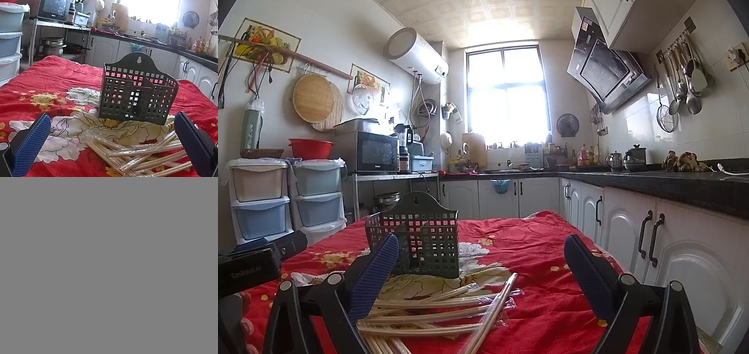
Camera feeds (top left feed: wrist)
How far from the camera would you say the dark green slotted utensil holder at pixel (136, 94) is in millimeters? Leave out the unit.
341
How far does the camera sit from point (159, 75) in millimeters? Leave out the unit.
393
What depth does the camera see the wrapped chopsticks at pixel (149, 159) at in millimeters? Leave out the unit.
244
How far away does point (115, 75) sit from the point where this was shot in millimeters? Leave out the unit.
383
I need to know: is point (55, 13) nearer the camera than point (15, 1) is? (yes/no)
no
